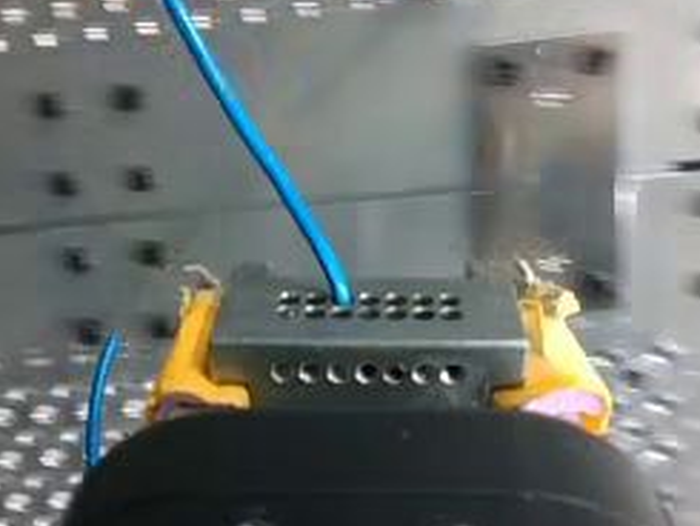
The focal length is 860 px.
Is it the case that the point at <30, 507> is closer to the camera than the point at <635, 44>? no
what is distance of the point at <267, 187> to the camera about 34.8 cm
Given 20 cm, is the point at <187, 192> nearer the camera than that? no
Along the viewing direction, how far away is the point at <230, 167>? about 35.0 cm
